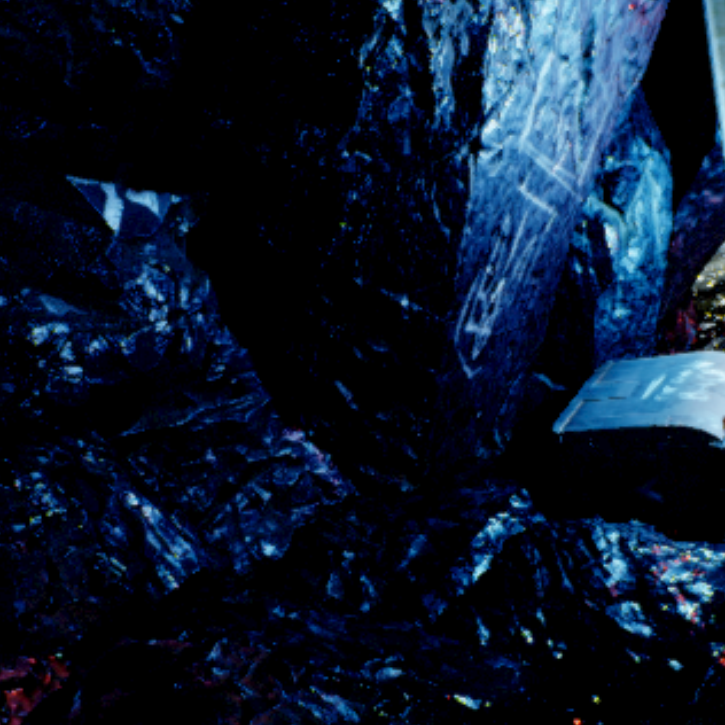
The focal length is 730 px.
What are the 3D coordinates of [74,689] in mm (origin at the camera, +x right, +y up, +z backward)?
(-974, -1127, -2456)

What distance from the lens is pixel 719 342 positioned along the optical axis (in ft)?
30.3

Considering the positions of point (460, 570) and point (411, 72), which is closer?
point (411, 72)

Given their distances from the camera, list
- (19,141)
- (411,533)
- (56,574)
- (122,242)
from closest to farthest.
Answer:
(56,574) → (19,141) → (122,242) → (411,533)

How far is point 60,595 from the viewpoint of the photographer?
2655 mm

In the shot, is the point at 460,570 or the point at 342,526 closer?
the point at 460,570

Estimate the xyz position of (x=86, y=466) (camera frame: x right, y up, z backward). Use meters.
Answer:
(-1.13, -0.45, -3.08)

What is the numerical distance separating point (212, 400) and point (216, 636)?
54.8 inches

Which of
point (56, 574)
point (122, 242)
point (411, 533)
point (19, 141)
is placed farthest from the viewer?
point (411, 533)

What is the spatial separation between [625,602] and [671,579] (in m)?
0.28

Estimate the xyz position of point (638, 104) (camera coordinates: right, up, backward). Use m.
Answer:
(2.11, 1.90, -5.67)

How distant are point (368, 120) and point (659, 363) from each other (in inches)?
124

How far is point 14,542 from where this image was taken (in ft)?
8.62

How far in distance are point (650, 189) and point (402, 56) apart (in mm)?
3099

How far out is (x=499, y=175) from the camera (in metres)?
4.12

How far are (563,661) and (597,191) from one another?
359 cm

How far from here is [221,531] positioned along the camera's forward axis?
148 inches

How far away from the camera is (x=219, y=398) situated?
3843 millimetres

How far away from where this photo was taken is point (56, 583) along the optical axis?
8.74ft

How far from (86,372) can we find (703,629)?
2.99m

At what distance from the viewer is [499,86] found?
150 inches

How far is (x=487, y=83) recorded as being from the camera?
3.73m
